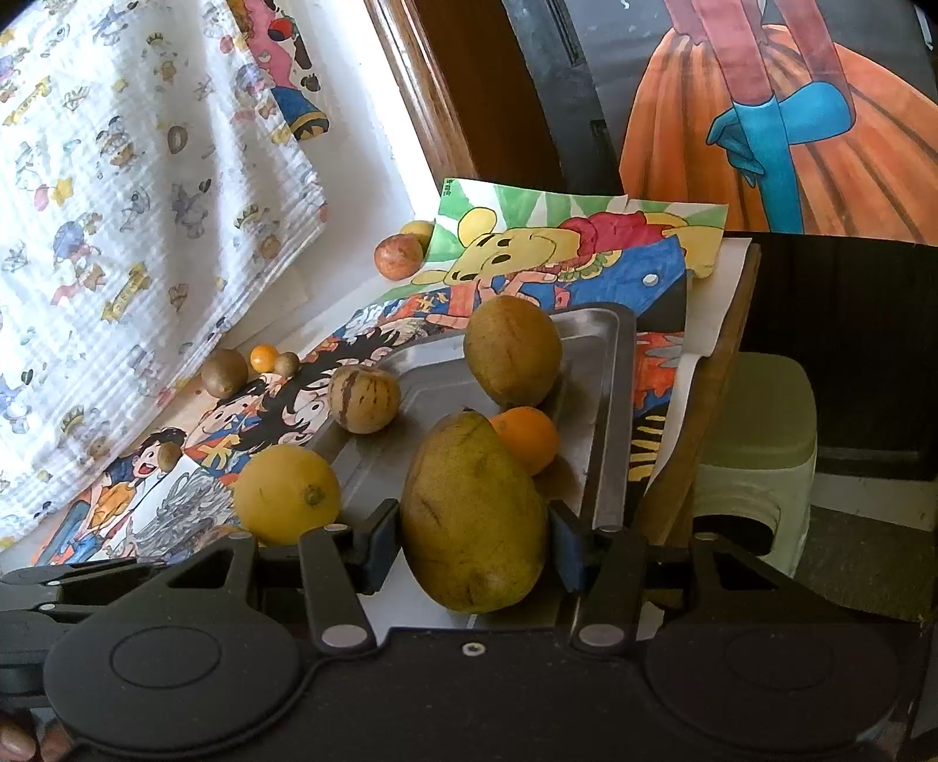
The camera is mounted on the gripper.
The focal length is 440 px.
To bring the kiwi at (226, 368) into the middle of the view after focusing on the brownish-green fruit at (473, 517), should I tell the operator to pan right or left? left
For a time-of-flight sensor at the lens, would the brownish-green fruit at (473, 517) or the kiwi return its echo later? Answer the kiwi or the brownish-green fruit at (473, 517). the kiwi
Pulling the kiwi to centre it in the picture: is the leading edge its right or left side? right
Reading the image line by line, starting at the top like a page of text, which of the kiwi or the brownish-green fruit at (473, 517) comes earlier? the kiwi
Using the usual image convention with the origin at the top-left corner, which has a greater row index: the brownish-green fruit at (473, 517) or the kiwi? the brownish-green fruit
